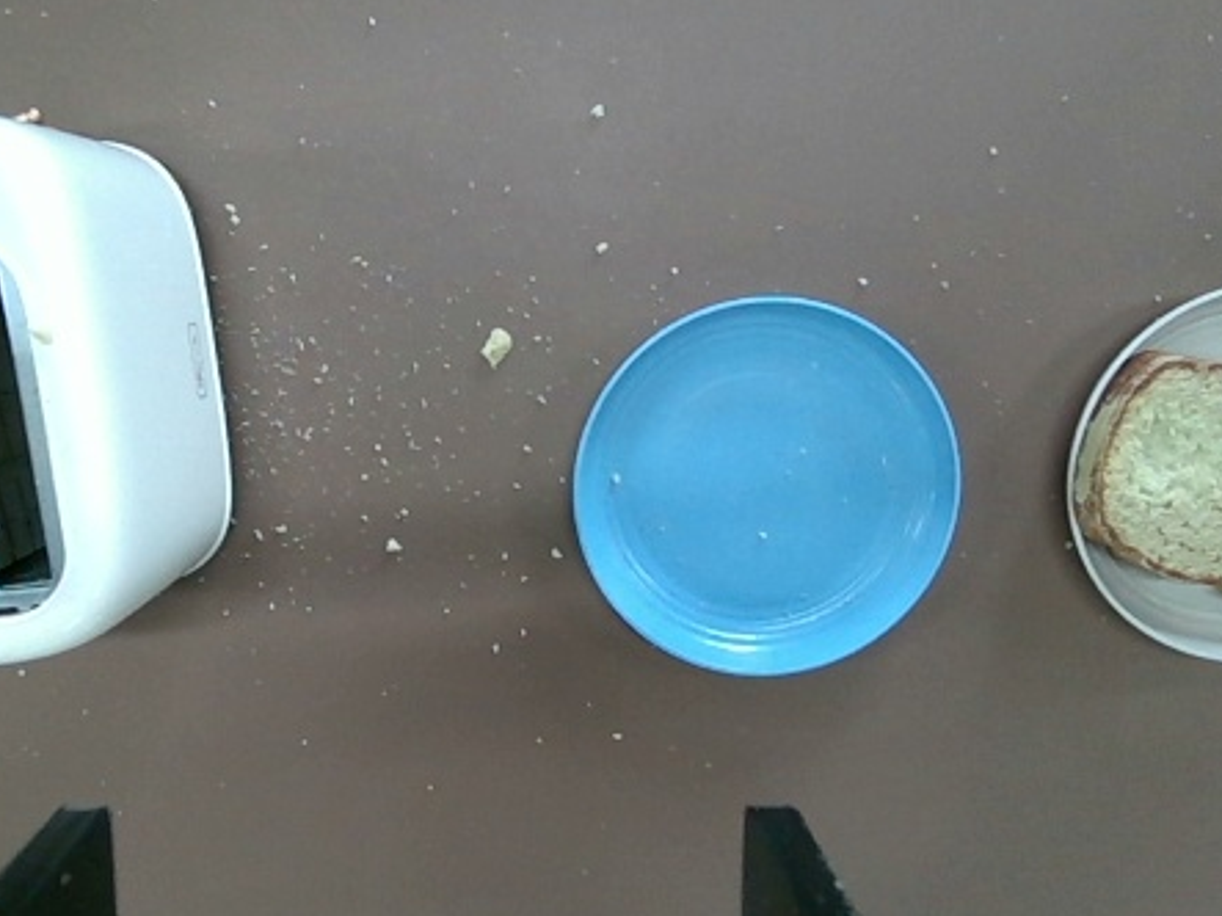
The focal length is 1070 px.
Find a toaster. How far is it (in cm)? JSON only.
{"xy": [34, 255], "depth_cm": 40.7}
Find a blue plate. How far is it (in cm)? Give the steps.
Position in the image: (770, 470)
Edges: (575, 485), (958, 485)
Size in the image = 958 - 575 = 383 px
Physical size: about 19.7 cm
Depth = focal length * physical size / size in the image = 1070 * 19.7 / 383 = 55.0 cm
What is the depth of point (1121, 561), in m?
0.552
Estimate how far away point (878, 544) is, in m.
0.563
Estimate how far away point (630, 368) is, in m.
0.544
